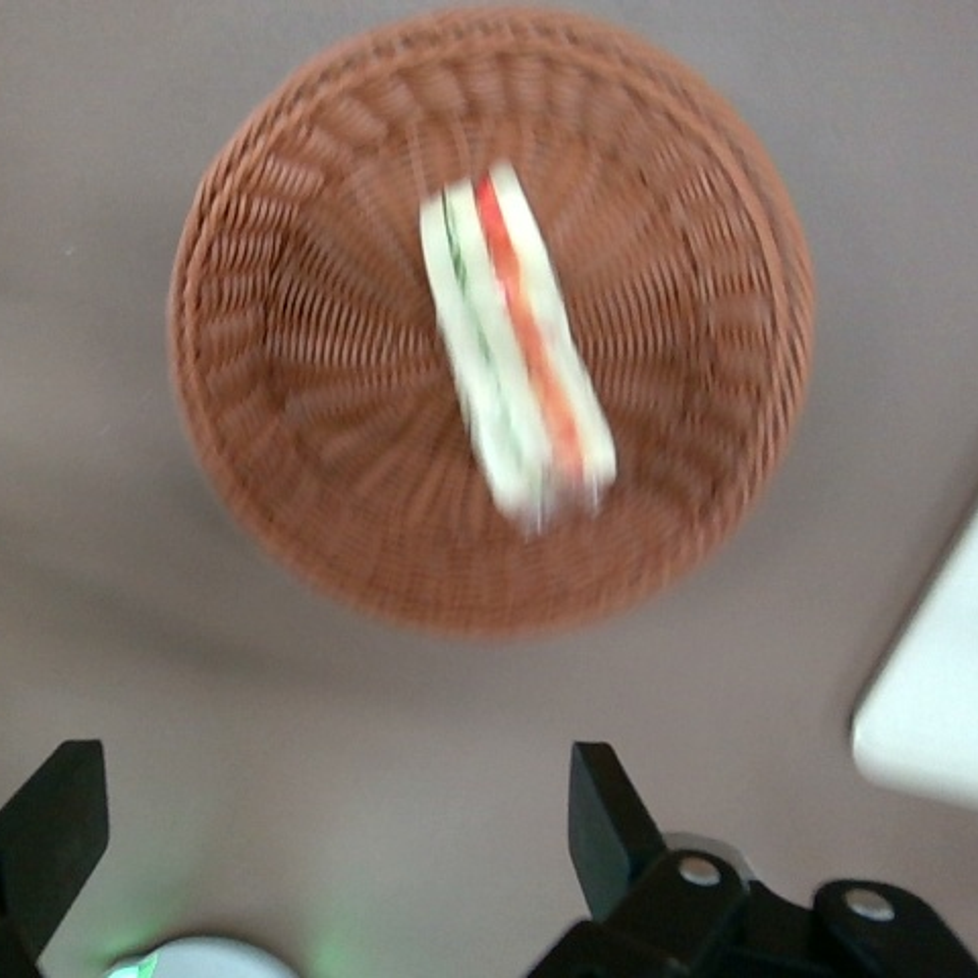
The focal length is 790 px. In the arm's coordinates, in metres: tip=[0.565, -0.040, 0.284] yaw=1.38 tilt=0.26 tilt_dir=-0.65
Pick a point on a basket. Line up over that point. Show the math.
Basket: pixel (312, 375)
Spot straight below the gripper: (436, 396)
Offset right in the image ≈ -0.066 m
Offset up in the image ≈ 0.011 m
Image right, in the arm's axes = (cos(yaw), sin(yaw)) = (cos(1.38), sin(1.38)) = (0.190, 0.982)
Image up, in the arm's axes = (-sin(yaw), cos(yaw)) = (-0.982, 0.190)
Move = offset right × image right + offset up × image up = -0.066 × (0.190, 0.982) + 0.011 × (-0.982, 0.190) = (-0.023, -0.063) m
Target = tip + move = (0.565, -0.040) + (-0.023, -0.063) = (0.542, -0.103) m
Length of the move = √((-0.023)² + (-0.063)²) = 0.067 m
Lined up already (within 0.02 m)? 0.067 ≥ 0.02, so no
